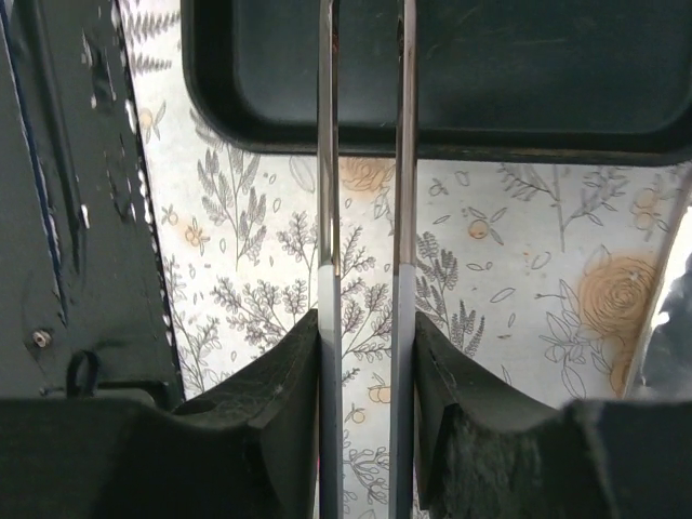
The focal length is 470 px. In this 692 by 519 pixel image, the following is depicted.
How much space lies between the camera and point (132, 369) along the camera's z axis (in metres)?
0.270

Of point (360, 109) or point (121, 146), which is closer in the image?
point (360, 109)

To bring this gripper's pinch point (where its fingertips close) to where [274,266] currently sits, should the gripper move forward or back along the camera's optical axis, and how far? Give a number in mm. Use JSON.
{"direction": "forward", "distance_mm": 98}

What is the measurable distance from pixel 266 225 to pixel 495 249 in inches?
4.58

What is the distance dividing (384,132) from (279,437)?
18.0 cm

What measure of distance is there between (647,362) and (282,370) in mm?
205

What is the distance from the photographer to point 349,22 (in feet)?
0.721

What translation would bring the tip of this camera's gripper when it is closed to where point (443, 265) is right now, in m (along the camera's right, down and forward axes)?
(0.042, -0.017, 0.082)

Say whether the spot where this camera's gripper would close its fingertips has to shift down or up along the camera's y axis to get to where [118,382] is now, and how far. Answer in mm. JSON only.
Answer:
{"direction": "down", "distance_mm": 50}

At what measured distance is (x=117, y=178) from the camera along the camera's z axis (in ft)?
0.834

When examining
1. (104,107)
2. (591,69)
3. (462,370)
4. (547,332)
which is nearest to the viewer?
(462,370)

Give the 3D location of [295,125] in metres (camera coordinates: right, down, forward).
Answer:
(-0.024, -0.065, 0.230)

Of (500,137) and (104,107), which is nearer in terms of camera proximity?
(500,137)

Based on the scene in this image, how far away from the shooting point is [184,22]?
0.210 m

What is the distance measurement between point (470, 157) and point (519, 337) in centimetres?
9.6

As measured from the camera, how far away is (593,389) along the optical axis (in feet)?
0.748

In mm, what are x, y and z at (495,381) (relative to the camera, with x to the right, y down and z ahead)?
(29, 23, 88)

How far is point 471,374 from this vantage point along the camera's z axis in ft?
0.297

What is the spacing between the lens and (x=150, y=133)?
0.247 metres

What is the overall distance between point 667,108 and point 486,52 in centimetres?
8.5

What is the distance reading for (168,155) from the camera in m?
0.247

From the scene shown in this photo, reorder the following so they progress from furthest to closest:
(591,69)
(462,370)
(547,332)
(547,332) → (591,69) → (462,370)

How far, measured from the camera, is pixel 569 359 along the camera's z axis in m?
0.228

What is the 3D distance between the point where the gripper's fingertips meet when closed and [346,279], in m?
0.093

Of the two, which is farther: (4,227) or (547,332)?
(4,227)

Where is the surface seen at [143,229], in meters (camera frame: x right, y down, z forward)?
(-0.109, -0.016, 0.256)
